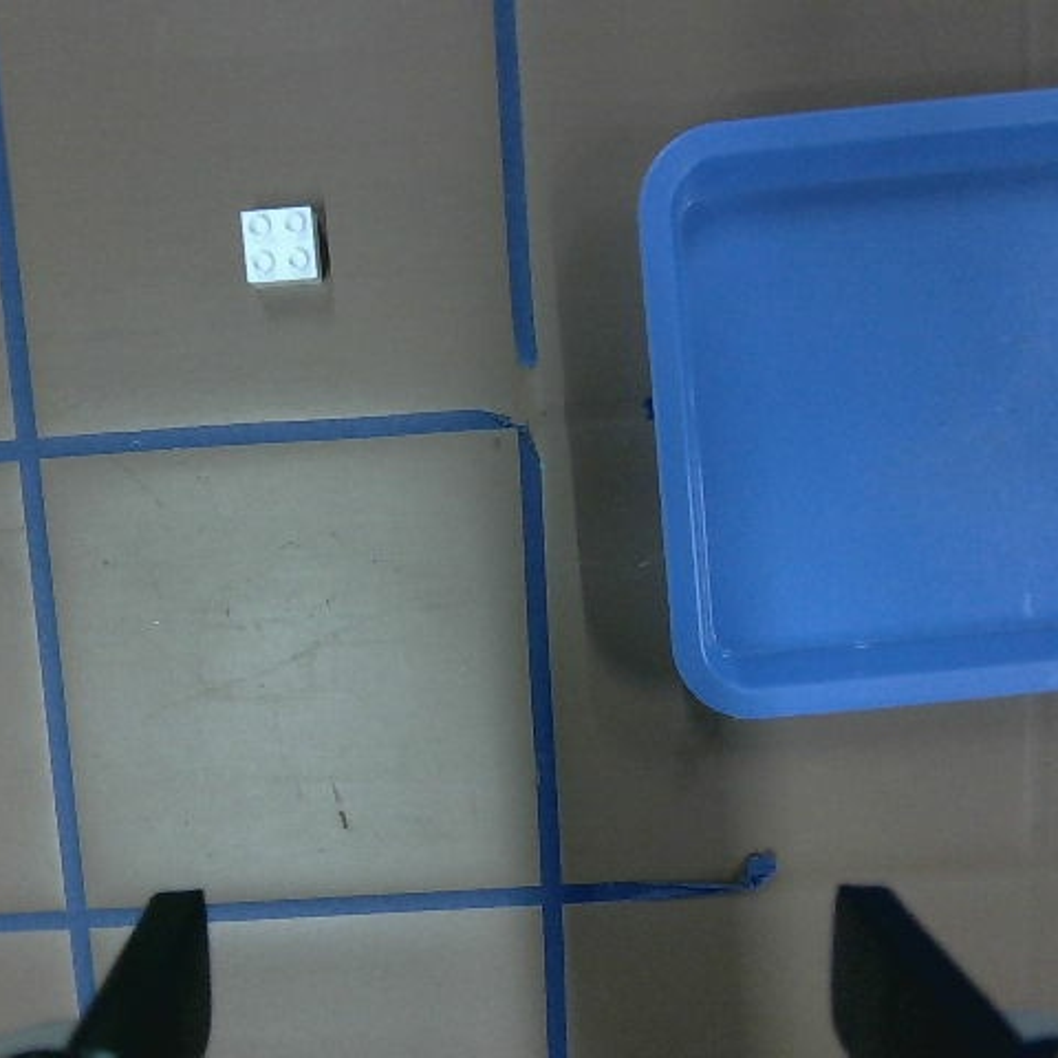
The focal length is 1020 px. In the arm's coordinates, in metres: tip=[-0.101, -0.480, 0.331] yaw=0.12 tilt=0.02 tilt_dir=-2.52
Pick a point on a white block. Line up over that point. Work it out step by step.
White block: at (281, 236)
Going straight down, the gripper lands at: (484, 570)
Offset right in the picture ≈ -0.092 m
Offset up in the picture ≈ 0.158 m
Picture right, in the arm's axes = (cos(yaw), sin(yaw)) = (cos(0.12), sin(0.12)) = (0.993, 0.120)
Picture up, in the arm's axes = (-sin(yaw), cos(yaw)) = (-0.120, 0.993)
Move = offset right * picture right + offset up * picture up = -0.092 * (0.993, 0.120) + 0.158 * (-0.120, 0.993) = (-0.110, 0.146) m
Goal = tip + move = (-0.101, -0.480) + (-0.110, 0.146) = (-0.211, -0.334) m
Distance to move = sqrt((-0.110)^2 + 0.146^2) = 0.183 m
Lined up already (within 0.02 m)? 0.183 >= 0.02, so no
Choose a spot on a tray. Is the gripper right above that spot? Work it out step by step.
Tray: at (898, 292)
Going straight down, the gripper lands at: (484, 570)
Offset right in the picture ≈ 0.194 m
Offset up in the picture ≈ 0.131 m
Picture right, in the arm's axes = (cos(yaw), sin(yaw)) = (cos(0.12), sin(0.12)) = (0.993, 0.120)
Picture up, in the arm's axes = (-sin(yaw), cos(yaw)) = (-0.120, 0.993)
Move = offset right * picture right + offset up * picture up = 0.194 * (0.993, 0.120) + 0.131 * (-0.120, 0.993) = (0.177, 0.153) m
Goal = tip + move = (-0.101, -0.480) + (0.177, 0.153) = (0.076, -0.327) m
Distance to move = sqrt(0.177^2 + 0.153^2) = 0.234 m
Lined up (within 0.02 m)? 0.234 >= 0.02, so no
